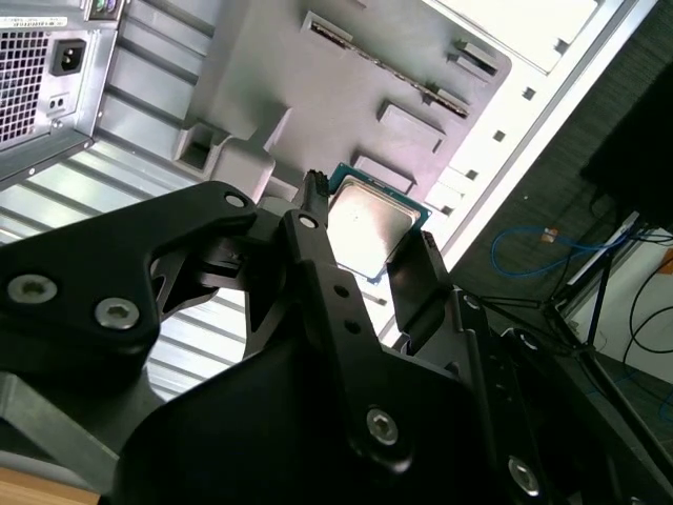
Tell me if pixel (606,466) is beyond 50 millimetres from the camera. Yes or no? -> Yes
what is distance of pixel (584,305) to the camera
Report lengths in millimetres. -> 1294 millimetres
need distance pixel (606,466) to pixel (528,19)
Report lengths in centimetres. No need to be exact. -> 33 centimetres
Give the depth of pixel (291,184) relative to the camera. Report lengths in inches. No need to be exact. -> 13 inches
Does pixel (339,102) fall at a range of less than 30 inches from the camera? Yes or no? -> Yes
